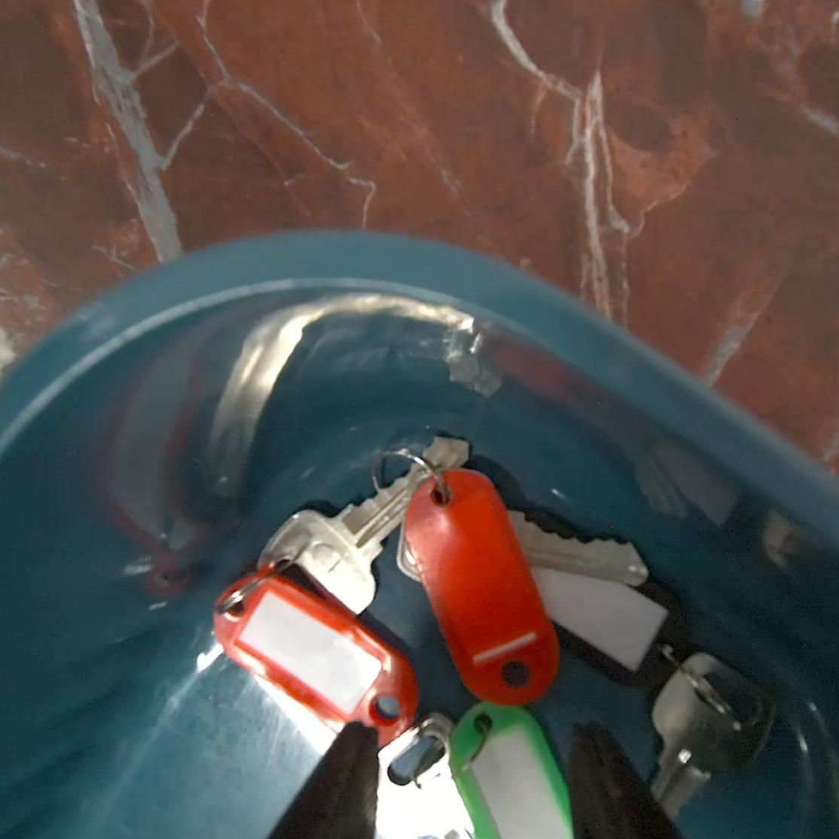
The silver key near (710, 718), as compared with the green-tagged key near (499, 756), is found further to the right in the image.
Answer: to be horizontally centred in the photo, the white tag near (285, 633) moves right.
